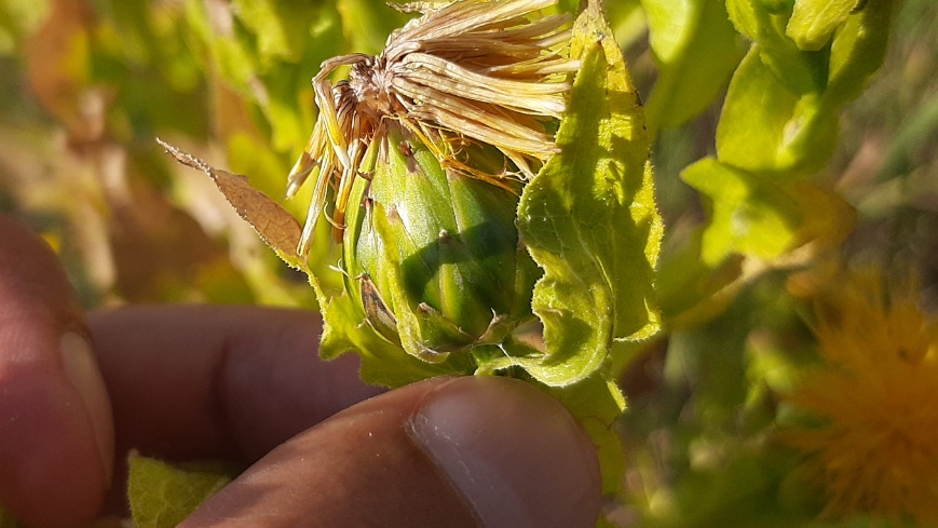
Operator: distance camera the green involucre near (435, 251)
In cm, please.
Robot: around 12.8 cm
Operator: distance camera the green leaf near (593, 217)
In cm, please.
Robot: around 12.1 cm
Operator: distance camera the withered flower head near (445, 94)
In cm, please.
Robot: around 12.5 cm
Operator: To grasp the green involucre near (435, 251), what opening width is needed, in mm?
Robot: around 16 mm
